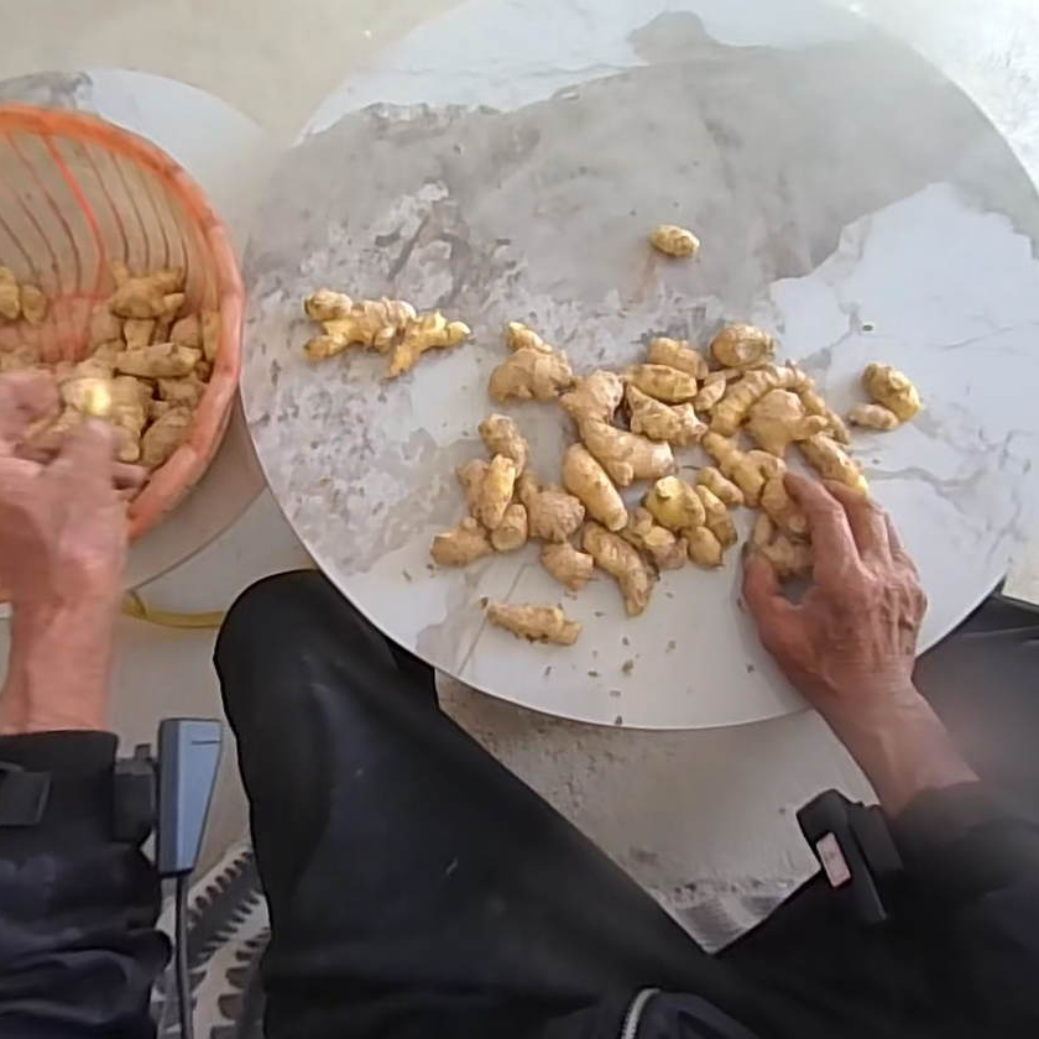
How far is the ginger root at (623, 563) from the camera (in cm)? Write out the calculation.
Opposite edges: (586, 522), (646, 607)
Real size ≈ 6.6 cm
Apparent size = √((646 − 586)² + (607 − 522)²) = 104 px
Focal length ≈ 790 px
Distance = focal length × real size / apparent size = 790 × 6.6 / 104 = 50.1 cm
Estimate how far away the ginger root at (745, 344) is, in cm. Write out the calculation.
Opposite edges: (709, 348), (774, 348)
Real size ≈ 4.4 cm
Apparent size = 774 − 709 = 65 px
Distance = focal length × real size / apparent size = 790 × 4.4 / 65 = 53.5 cm
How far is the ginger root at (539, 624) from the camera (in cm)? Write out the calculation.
Opposite edges: (485, 616), (581, 628)
Real size ≈ 6.0 cm
Apparent size = √((581 − 485)² + (628 − 616)²) = 97 px
Distance = focal length × real size / apparent size = 790 × 6.0 / 97 = 48.9 cm
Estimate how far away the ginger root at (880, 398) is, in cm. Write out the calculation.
Opposite edges: (848, 413), (918, 413)
Real size ≈ 4.7 cm
Apparent size = 918 − 848 = 70 px
Distance = focal length × real size / apparent size = 790 × 4.7 / 70 = 53.0 cm
